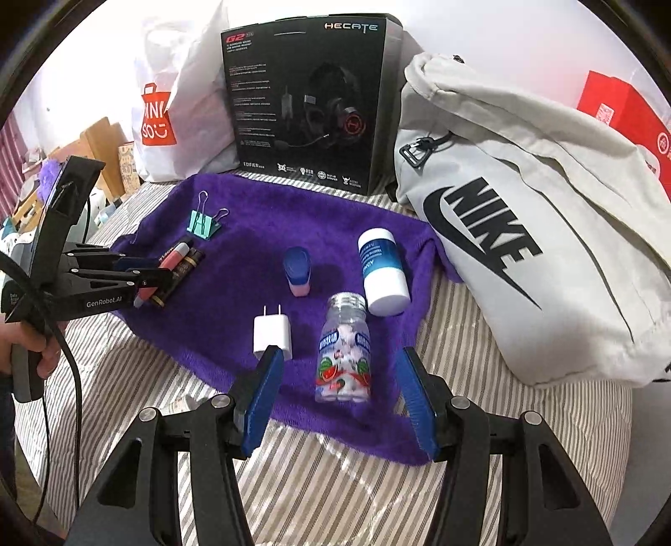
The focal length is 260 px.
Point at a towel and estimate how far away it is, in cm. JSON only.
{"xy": [204, 326], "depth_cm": 20.9}
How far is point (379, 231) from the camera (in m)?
0.233
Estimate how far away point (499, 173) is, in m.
0.167
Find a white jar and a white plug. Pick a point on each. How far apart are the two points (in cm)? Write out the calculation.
White jar: at (385, 285), depth ≈ 19.9 cm
White plug: at (271, 329), depth ≈ 18.4 cm
Offset in the image plane ≈ 9.2 cm
Depth offset = 19.9 − 18.4 = 1.5 cm
Straight-line distance = √(offset in the image plane² + depth offset²) = √(9.2² + 1.5²) = 9.3 cm
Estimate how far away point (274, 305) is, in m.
0.225
